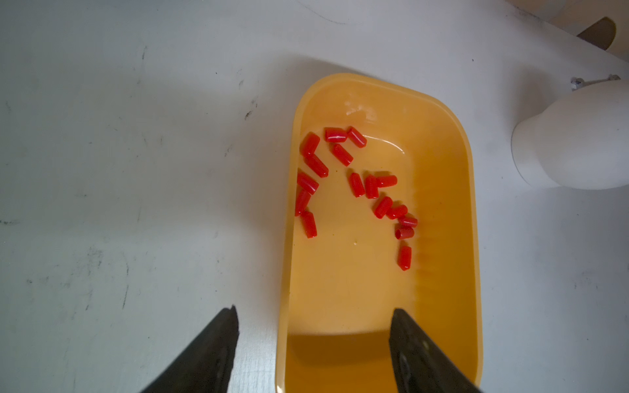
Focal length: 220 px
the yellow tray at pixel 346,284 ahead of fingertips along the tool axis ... 9 centimetres.
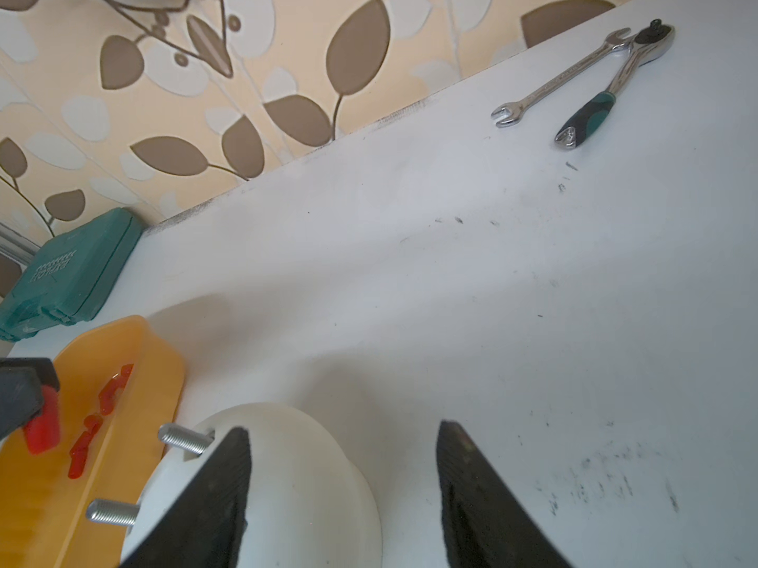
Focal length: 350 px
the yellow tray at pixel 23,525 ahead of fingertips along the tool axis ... 12 centimetres.
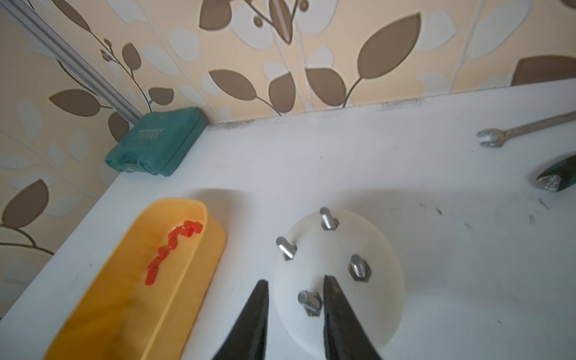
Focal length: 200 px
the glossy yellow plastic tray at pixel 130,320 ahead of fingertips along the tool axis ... 12 centimetres.
